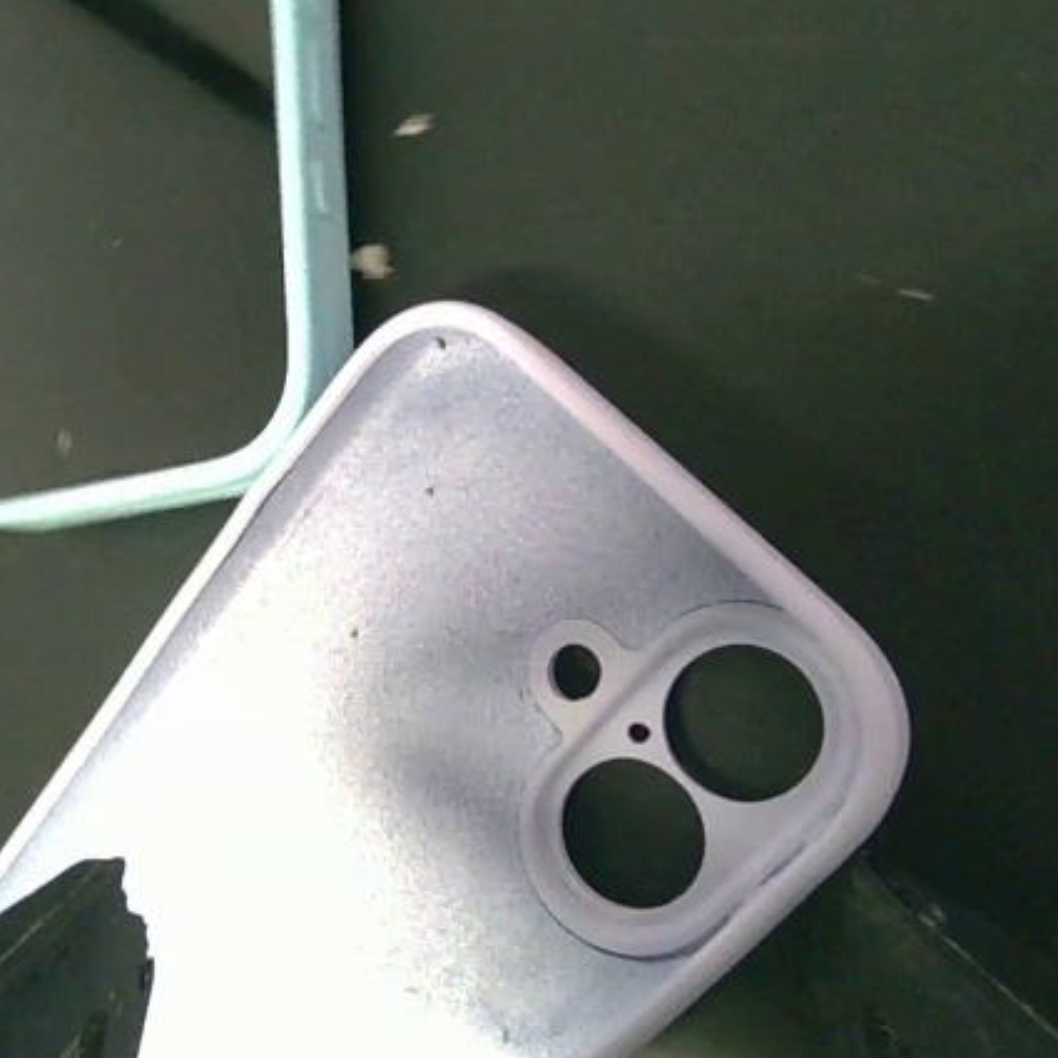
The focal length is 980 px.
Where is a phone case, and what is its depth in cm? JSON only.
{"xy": [464, 795], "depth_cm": 11.6}
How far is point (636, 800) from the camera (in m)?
0.108
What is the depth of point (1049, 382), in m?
0.090
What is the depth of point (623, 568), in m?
0.107
